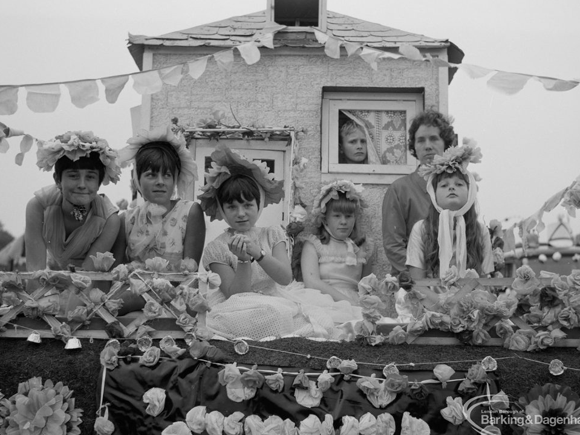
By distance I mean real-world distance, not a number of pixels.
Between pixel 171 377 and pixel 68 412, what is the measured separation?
0.46 meters

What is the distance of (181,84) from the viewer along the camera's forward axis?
6218mm

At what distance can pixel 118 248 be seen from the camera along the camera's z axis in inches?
160

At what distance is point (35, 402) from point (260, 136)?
3.67m

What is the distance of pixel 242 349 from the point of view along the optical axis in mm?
3011

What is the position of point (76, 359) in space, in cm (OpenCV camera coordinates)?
(-95, 63, 300)

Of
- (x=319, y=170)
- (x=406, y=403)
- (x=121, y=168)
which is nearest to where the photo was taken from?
(x=406, y=403)

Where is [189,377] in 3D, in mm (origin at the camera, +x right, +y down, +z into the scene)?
(-439, 702, 2935)

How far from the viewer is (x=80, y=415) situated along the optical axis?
2.90 m

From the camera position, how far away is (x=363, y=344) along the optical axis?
3.19 meters

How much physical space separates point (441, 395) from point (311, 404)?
1.86ft

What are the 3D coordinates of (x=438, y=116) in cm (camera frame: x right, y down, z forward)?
(117, -79, 530)

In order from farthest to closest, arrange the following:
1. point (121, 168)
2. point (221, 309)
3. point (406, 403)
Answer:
point (121, 168)
point (221, 309)
point (406, 403)

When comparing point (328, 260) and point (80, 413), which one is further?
point (328, 260)

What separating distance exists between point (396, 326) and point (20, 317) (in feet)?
5.82

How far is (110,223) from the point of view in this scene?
3.98 meters

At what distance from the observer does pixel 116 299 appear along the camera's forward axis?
3114 millimetres

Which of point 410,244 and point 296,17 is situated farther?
point 296,17

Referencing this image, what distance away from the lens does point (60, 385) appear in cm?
290

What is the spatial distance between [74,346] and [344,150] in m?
3.64

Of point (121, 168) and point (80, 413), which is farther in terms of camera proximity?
point (121, 168)

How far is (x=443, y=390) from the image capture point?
2.90m

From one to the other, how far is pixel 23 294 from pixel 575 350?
260cm
